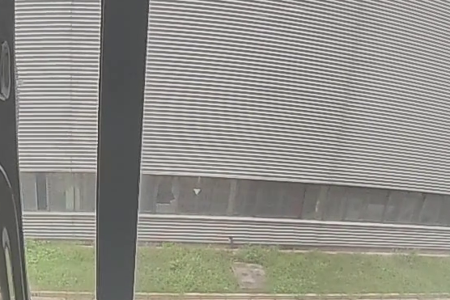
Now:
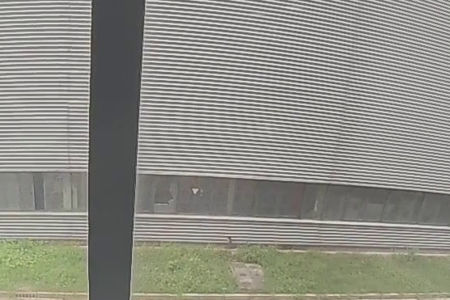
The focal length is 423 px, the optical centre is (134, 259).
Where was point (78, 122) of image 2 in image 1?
[82, 122]
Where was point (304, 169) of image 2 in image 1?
[301, 169]
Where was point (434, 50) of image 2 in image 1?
[413, 51]
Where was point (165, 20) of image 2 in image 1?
[169, 23]
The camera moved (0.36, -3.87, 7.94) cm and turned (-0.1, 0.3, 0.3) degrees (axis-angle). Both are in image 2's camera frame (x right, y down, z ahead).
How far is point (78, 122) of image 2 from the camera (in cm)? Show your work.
In image 1: (82, 122)
Lens distortion: too large to triangulate
Depth by eye ~ 65.6 cm
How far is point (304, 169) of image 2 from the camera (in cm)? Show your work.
In image 1: (301, 169)
Lens distortion: too large to triangulate
Depth by eye ~ 75.6 cm
